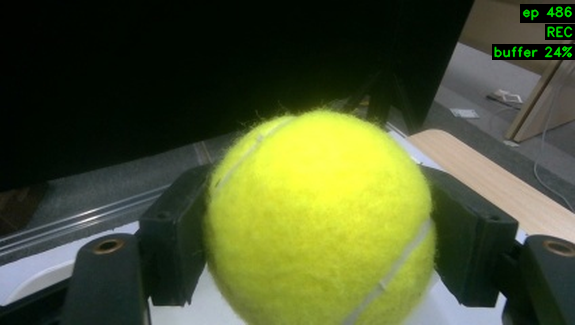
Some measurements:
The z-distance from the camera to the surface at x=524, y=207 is 34.7 cm.
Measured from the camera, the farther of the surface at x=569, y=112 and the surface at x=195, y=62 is the surface at x=569, y=112.
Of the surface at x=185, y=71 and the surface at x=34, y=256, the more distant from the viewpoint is the surface at x=185, y=71.
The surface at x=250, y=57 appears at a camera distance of 108.2 cm.
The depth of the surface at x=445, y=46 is 115.0 cm.
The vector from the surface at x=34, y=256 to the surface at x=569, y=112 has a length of 209.4 cm.
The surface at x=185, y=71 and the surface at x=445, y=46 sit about 99.3 cm from each other.
